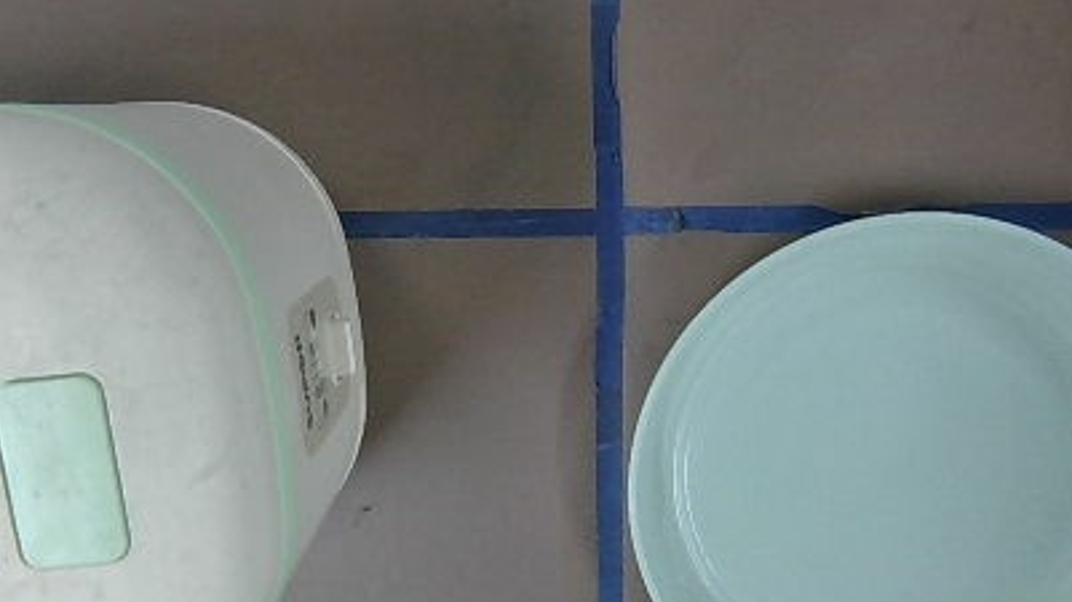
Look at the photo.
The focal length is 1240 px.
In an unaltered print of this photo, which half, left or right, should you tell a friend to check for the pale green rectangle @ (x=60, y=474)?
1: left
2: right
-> 1: left
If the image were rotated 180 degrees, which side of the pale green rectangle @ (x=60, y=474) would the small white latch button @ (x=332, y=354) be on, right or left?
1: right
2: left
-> 2: left
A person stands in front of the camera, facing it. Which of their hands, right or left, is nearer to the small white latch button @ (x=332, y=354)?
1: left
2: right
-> 2: right
